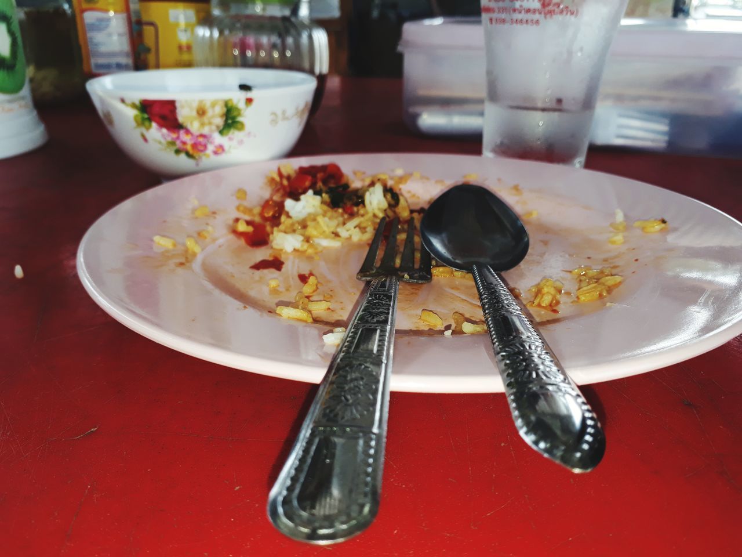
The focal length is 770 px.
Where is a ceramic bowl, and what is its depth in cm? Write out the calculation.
Pixel: (203, 114)
Edges: (100, 116), (307, 112)
Size in pixels = √((307 - 100)² + (116 - 112)²) = 207 px
Real size ≈ 11.3 cm
Distance from the camera = focal length · real size / size in pixels = 770 · 11.3 / 207 = 42.0 cm
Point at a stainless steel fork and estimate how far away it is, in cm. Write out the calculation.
Pixel: (348, 412)
Edges: (310, 541), (410, 218)
Size in pixels = √((410 - 310)² + (541 - 218)²) = 338 px
Real size ≈ 8.7 cm
Distance from the camera = focal length · real size / size in pixels = 770 · 8.7 / 338 = 19.8 cm
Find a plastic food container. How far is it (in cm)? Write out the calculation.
Pixel: (444, 75)
Edges: (442, 18), (447, 134)
Size in pixels = √((447 - 442)² + (134 - 18)²) = 116 px
Real size ≈ 8.3 cm
Distance from the camera = focal length · real size / size in pixels = 770 · 8.3 / 116 = 55.1 cm
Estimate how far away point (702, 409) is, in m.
0.254
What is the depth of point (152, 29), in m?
0.742
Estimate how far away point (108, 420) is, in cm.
24.8
